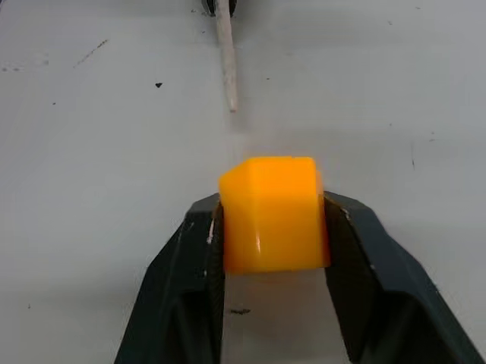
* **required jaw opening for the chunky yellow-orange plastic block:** 2.7 cm
